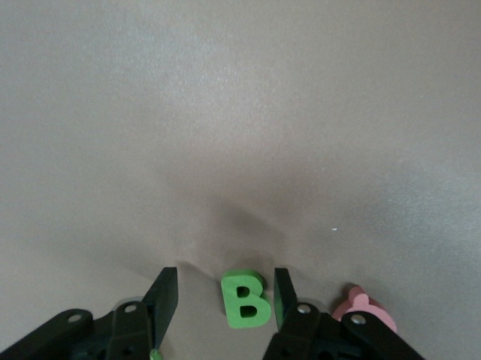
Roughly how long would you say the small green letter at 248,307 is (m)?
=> roughly 0.033 m
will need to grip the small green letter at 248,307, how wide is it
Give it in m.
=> roughly 0.023 m
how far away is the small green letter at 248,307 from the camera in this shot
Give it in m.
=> roughly 0.166 m
